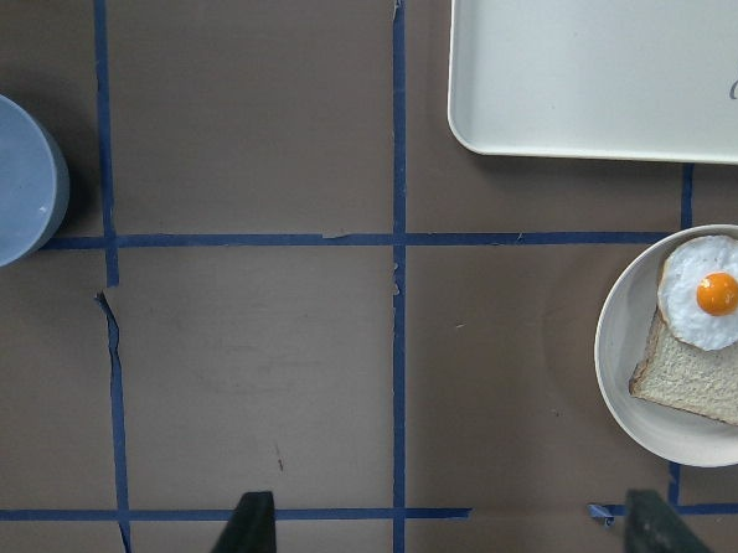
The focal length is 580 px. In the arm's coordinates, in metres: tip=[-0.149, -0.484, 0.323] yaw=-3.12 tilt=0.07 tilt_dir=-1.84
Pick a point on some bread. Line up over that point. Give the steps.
Bread: pixel (721, 384)
Going straight down, the gripper lands at: (410, 348)
Gap right in the image ≈ 0.254 m
Gap up in the image ≈ -0.032 m
Image right, in the arm's axes = (cos(yaw), sin(yaw)) = (cos(-3.12), sin(-3.12)) = (-1.000, -0.022)
Image up, in the arm's axes = (-sin(yaw), cos(yaw)) = (0.022, -1.000)
Move = gap right · image right + gap up · image up = 0.254 · (-1.000, -0.022) + (-0.032) · (0.022, -1.000) = (-0.255, 0.026) m
Target = tip + move = (-0.149, -0.484) + (-0.255, 0.026) = (-0.404, -0.458) m
Length of the move = √((-0.255)² + 0.026²) = 0.256 m
Lined up to begin with (within 0.02 m)? 0.256 ≥ 0.02, so no
